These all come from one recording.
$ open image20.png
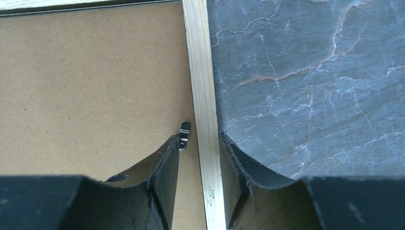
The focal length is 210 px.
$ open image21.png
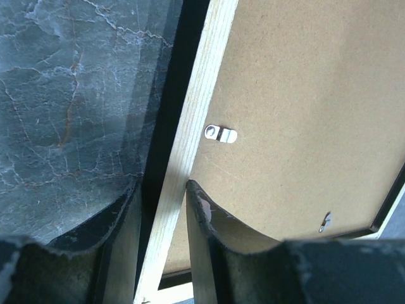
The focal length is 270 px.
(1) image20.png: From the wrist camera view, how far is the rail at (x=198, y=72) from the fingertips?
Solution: 4.8 centimeters
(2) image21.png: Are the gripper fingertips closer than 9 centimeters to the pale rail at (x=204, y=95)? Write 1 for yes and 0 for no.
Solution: 1
